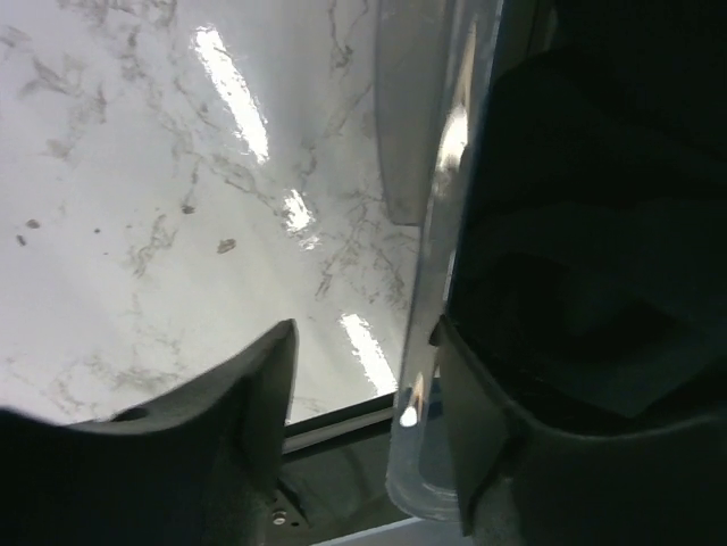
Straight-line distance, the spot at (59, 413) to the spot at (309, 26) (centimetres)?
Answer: About 27.0 centimetres.
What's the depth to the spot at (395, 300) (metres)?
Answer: About 0.249 metres.
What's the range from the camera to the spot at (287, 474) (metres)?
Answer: About 0.329 metres.
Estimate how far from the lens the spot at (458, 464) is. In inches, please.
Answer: About 4.5 inches.
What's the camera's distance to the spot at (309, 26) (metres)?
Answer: About 0.170 metres.
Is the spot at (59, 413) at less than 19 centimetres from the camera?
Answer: No.
